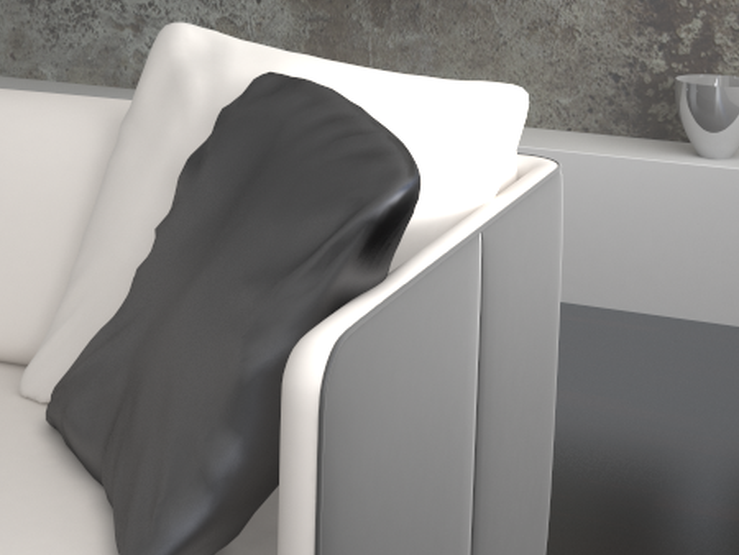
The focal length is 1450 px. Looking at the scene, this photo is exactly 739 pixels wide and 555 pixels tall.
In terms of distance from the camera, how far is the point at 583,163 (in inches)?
140

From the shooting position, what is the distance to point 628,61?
3.74m

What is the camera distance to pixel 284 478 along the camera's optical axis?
1.27m

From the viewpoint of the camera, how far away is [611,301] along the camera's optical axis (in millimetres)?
3622

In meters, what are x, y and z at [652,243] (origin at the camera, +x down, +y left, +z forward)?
(-0.08, -0.69, 3.54)

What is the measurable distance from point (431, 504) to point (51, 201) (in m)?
0.77

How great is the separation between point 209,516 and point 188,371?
155 millimetres

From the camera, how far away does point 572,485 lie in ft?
8.55

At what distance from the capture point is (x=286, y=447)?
4.14ft

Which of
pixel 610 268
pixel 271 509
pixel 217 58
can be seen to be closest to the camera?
pixel 271 509

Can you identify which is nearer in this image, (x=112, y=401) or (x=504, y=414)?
(x=112, y=401)

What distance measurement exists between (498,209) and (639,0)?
2.13m

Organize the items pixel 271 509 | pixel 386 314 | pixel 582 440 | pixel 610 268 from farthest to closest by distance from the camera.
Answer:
pixel 610 268 → pixel 582 440 → pixel 271 509 → pixel 386 314

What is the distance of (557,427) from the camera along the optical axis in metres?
2.86

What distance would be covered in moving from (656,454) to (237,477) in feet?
4.97

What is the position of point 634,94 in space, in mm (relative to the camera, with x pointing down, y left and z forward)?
(-477, -697, 3750)

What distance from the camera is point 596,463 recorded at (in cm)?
270

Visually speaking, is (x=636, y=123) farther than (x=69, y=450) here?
Yes

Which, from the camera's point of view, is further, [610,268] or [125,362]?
[610,268]

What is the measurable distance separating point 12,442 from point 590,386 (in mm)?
1592

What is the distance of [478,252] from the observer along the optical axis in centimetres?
163

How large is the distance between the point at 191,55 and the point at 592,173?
181 cm

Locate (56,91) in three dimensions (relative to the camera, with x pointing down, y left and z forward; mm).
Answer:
(-548, 919, 4274)
